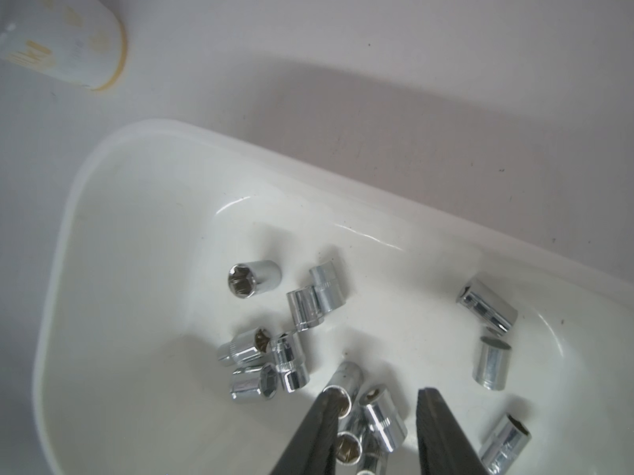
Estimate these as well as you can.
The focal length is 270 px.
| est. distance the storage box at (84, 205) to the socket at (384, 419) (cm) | 17.1 |
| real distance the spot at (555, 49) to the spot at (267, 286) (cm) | 18.8 |
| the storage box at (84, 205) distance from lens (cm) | 13.1 |
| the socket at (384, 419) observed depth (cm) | 13.5 |
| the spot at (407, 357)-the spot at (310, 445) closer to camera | spot at (310, 445) |
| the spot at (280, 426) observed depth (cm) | 16.7 |
